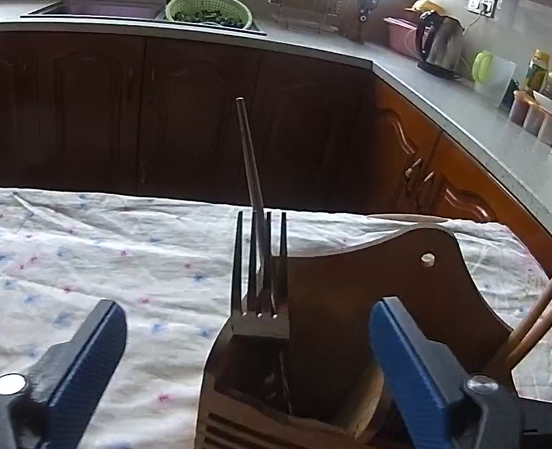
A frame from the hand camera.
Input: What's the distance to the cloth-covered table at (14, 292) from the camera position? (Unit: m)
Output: About 0.29 metres from the camera.
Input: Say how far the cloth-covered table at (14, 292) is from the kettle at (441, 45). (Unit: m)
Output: About 1.44 metres, straight-line.
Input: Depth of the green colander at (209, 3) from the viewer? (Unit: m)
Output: The depth is 1.31 metres.
